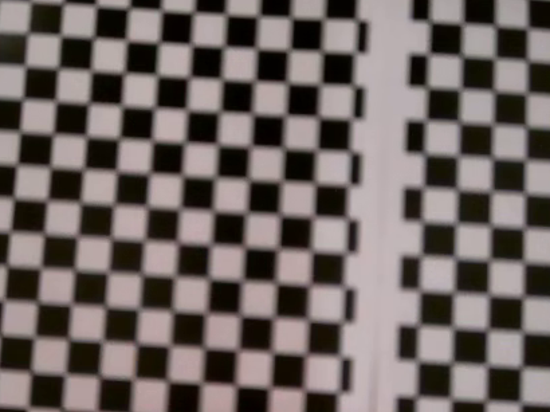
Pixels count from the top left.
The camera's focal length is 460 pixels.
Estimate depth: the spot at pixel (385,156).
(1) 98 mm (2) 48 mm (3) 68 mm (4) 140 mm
(1)
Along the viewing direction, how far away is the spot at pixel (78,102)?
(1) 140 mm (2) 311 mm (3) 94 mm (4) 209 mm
(3)
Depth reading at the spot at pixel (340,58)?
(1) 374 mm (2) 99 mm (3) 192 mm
(2)
